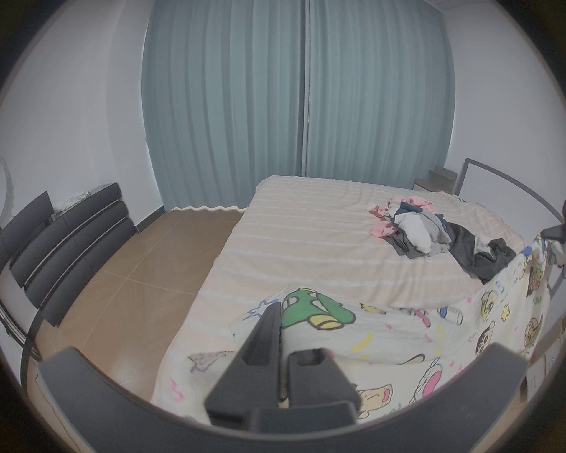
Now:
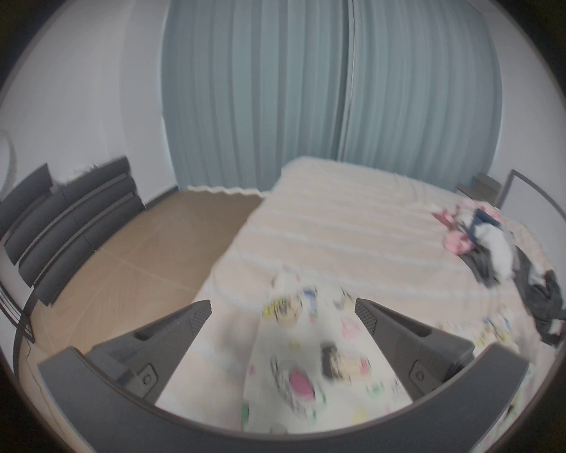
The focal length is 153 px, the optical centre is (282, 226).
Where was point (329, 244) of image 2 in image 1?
[281, 239]
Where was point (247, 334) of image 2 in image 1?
[237, 285]
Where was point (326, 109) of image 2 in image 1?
[288, 132]
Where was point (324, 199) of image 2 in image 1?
[283, 211]
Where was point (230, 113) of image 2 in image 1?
[207, 140]
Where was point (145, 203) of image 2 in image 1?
[137, 225]
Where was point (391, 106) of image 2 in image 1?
[344, 121]
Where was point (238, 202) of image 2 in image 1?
[220, 218]
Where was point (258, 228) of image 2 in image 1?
[239, 235]
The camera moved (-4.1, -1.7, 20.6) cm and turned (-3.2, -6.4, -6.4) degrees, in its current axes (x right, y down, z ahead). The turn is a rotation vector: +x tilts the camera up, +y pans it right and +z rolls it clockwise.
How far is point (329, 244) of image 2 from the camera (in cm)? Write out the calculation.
Match in image 1: (281, 239)
Lens distortion: small
Corrected for the turn = (281, 239) rotated by (3.2, 6.4, 6.4) degrees = (297, 231)
Disparity in x = 297 − 329 = -32 px
Pixels from centre = 297 − 282 = 15 px
Depth = (focal length × move right − pixels from centre × move ahead) ÷ disparity = (153 × (-4.1) − 15 × 20.6) ÷ (-32) = (-627.3 − 309) ÷ (-32) = -936.3 ÷ (-32) = 29.3 cm
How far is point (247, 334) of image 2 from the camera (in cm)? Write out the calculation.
Match in image 1: (237, 285)
Lens distortion: too large to triangulate
Depth by eye ≈ 15.4 cm
